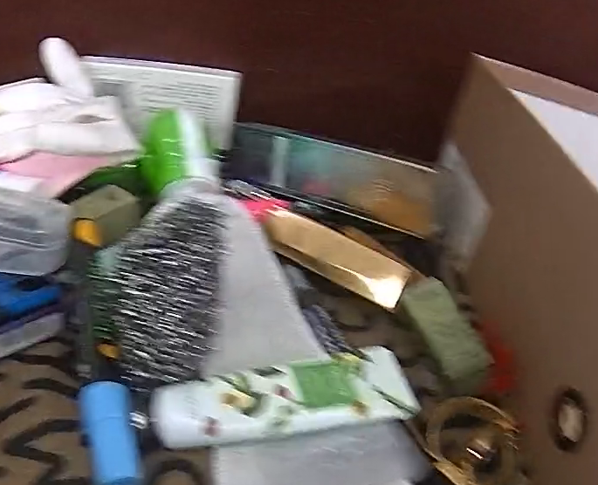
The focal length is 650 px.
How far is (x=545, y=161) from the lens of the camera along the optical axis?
0.282 m

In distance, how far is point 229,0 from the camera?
1.346ft

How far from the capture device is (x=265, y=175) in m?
0.404

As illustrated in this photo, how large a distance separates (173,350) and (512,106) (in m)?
0.210

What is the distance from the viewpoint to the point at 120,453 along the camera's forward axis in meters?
0.217

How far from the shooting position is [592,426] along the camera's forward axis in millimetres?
220

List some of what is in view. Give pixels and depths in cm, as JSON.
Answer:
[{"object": "blue lighter", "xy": [113, 435], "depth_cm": 22.1}, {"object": "bristly hairbrush", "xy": [169, 291], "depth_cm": 24.4}, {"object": "grey insole", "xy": [318, 474], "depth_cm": 23.1}, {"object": "floral tube", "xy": [283, 396], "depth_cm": 24.3}]

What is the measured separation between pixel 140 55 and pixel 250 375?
0.889 ft

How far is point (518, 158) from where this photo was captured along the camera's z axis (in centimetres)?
30.9

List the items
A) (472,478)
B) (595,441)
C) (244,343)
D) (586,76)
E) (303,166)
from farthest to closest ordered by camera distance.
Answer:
(586,76) → (303,166) → (244,343) → (472,478) → (595,441)

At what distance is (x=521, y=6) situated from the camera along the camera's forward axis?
40.5 centimetres

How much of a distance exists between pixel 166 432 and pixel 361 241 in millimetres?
180

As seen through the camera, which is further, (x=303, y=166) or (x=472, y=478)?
(x=303, y=166)

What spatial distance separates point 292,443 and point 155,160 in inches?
7.30

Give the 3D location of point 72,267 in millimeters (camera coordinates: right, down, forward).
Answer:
(-101, 9, 279)

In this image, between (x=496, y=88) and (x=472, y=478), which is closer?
(x=472, y=478)

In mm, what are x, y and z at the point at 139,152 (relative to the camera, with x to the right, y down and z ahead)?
(-84, -50, 341)

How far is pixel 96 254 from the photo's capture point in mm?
290
